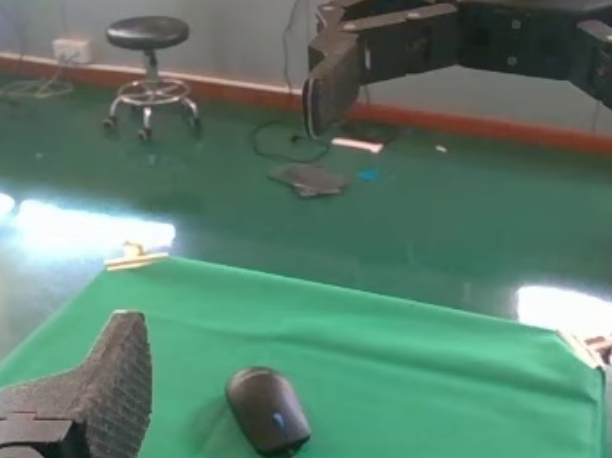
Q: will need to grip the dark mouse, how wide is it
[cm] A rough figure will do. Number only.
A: 6
